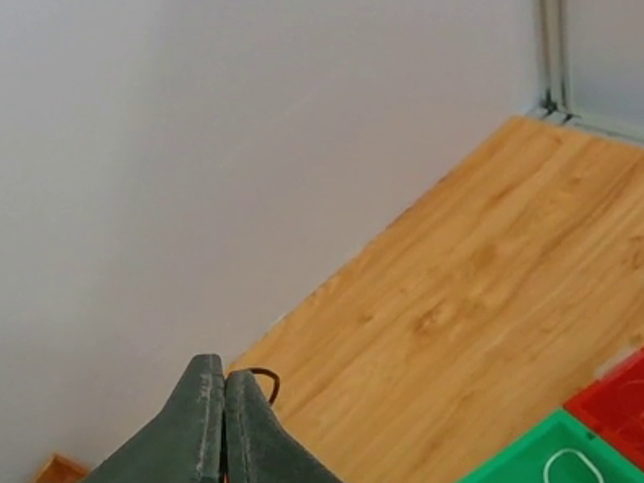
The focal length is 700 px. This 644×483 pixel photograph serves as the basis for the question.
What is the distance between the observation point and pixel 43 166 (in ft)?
1.961

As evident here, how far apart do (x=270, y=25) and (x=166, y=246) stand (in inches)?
9.63

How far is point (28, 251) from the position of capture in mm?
614

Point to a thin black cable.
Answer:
(270, 376)

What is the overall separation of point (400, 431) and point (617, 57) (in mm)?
584

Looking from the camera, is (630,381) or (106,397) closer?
(630,381)

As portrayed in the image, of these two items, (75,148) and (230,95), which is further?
(230,95)

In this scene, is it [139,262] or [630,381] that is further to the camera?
[139,262]

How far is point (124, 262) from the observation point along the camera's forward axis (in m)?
0.688

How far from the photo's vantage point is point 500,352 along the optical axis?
0.757 meters

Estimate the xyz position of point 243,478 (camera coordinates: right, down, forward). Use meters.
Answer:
(-0.010, 0.029, 0.084)

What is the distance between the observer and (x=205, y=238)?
0.748 m

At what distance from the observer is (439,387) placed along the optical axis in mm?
742

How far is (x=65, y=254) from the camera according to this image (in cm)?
64.1

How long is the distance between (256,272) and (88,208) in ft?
0.766

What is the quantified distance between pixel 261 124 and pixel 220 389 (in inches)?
25.29

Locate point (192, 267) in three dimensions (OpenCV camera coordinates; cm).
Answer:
(-14.1, 2.8, 74.9)

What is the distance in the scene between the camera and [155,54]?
637 millimetres
